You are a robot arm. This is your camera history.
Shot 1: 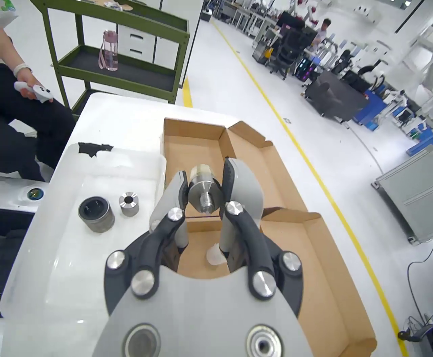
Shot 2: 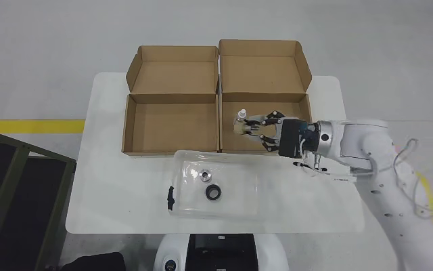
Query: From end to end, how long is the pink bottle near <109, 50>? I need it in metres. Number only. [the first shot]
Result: 0.215
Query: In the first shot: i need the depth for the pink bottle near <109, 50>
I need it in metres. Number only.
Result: 0.910
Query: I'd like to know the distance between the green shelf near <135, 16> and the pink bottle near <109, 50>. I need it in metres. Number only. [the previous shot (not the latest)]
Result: 0.382
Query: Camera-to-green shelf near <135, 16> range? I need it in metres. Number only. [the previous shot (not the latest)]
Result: 0.654
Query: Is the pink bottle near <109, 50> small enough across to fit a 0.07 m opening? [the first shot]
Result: No
